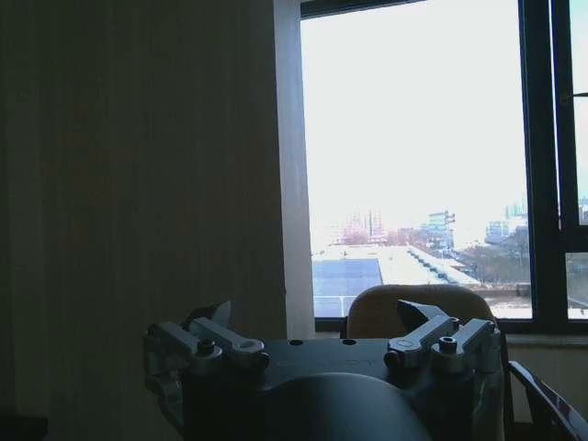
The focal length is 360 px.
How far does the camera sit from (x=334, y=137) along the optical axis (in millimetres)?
1382

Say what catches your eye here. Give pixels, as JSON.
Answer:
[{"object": "tan armchair", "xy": [375, 314]}]
